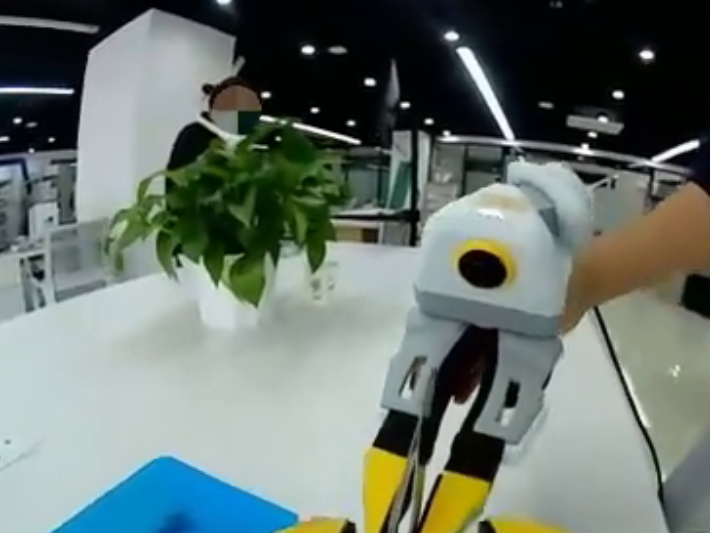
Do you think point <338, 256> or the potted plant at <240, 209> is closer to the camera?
the potted plant at <240, 209>

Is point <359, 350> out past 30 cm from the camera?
yes

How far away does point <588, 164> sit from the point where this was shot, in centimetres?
507.5 cm

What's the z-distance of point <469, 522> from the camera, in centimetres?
13.7 cm

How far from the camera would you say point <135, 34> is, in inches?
106.1 in

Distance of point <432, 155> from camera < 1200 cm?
yes

